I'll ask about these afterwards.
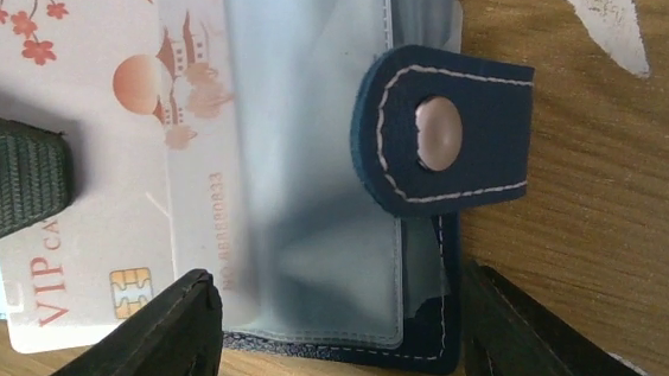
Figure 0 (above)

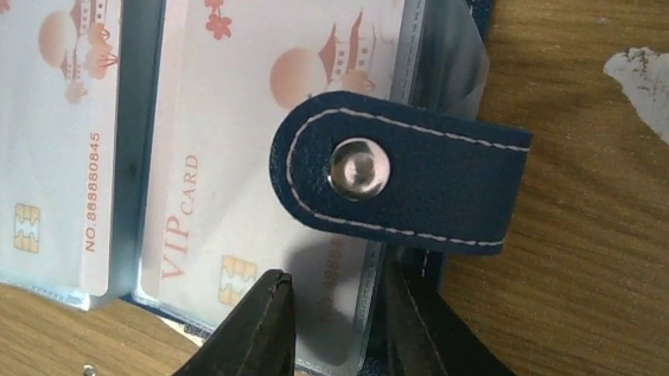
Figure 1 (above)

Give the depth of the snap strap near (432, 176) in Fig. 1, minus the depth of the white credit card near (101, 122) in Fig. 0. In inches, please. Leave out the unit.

-1.0

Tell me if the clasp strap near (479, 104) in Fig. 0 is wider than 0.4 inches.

Yep.

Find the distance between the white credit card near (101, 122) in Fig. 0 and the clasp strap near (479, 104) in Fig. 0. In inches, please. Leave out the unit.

3.1

